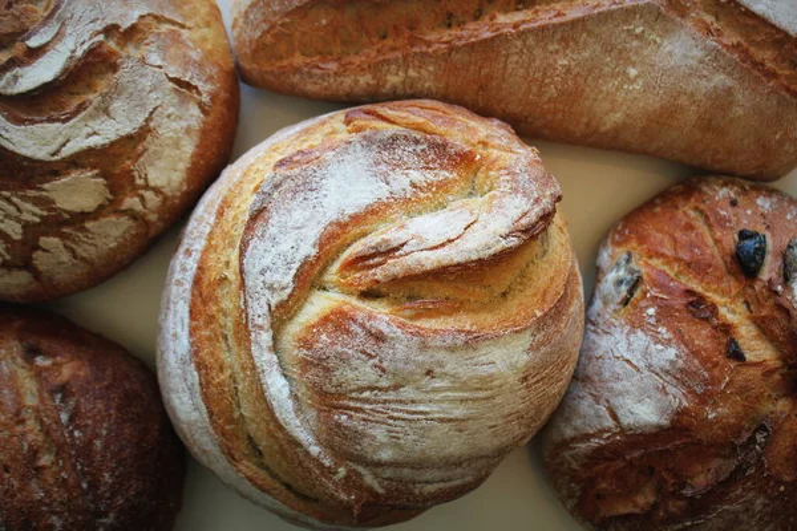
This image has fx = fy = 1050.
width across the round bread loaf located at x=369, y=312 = 0.225 m.
